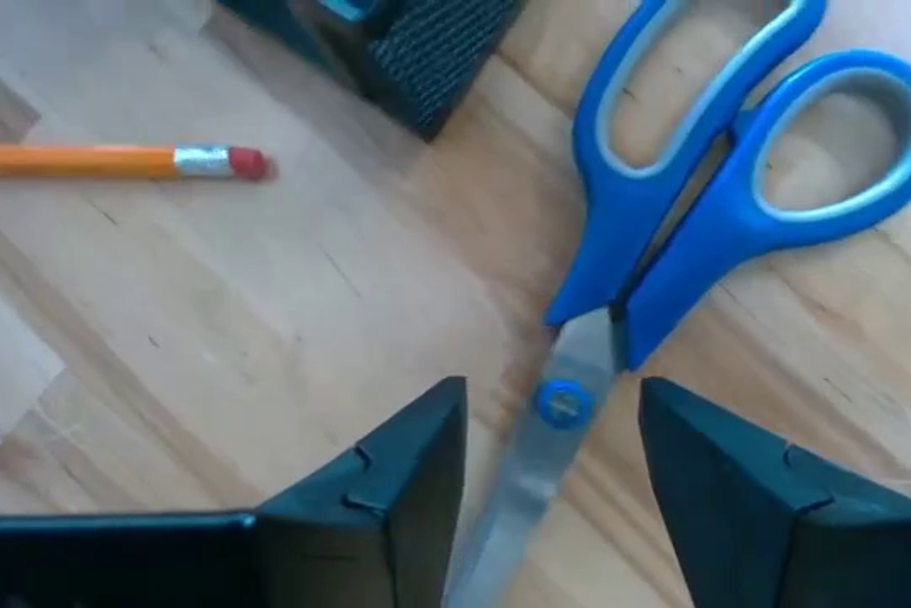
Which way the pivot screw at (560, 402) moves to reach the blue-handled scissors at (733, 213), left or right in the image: right.
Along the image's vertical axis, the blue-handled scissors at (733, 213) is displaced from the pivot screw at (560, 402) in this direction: up.
